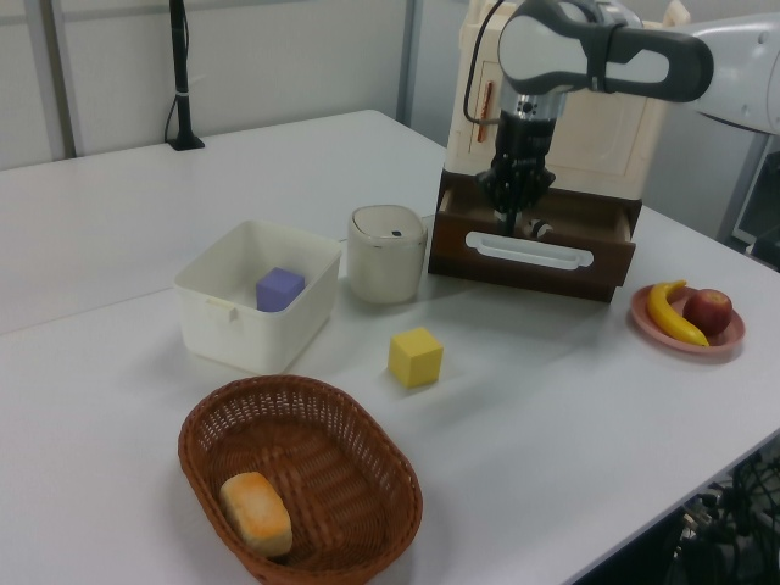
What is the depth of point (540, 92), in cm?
82.5
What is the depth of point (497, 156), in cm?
100.1
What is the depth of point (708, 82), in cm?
67.8
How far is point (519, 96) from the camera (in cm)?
94.2
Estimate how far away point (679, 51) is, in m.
0.682
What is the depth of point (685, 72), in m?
0.682
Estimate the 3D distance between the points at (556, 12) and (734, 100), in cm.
21.3
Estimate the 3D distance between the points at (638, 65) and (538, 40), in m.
0.119
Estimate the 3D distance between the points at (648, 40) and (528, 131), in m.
0.270
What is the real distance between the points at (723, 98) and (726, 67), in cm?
2.7
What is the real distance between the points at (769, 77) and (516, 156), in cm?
37.3
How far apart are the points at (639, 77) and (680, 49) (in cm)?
4.6
